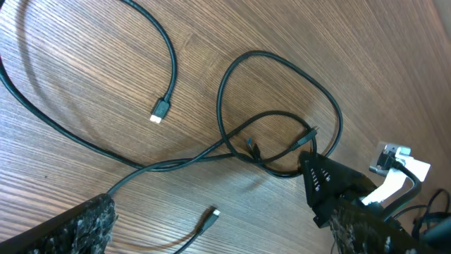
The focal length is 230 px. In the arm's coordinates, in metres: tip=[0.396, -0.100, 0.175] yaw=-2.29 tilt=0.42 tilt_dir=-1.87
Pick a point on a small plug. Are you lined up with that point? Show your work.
Small plug: at (162, 106)
Where the gripper would land: (163, 113)
Gap right in the image ≈ 0.000 m
Gap up in the image ≈ 0.008 m
Image right, in the arm's axes = (cos(yaw), sin(yaw)) = (cos(-2.29), sin(-2.29)) = (-0.659, -0.752)
Image up, in the arm's axes = (-sin(yaw), cos(yaw)) = (0.752, -0.659)
Move = gap right × image right + gap up × image up = 0.000 × (-0.659, -0.752) + 0.008 × (0.752, -0.659) = (0.006, -0.005) m
Goal = tip + move = (0.396, -0.100) + (0.006, -0.005) = (0.402, -0.105) m
Distance to move = √(0.006² + (-0.005)²) = 0.008 m
Lined up (within 0.02 m)? 0.008 < 0.02, so yes
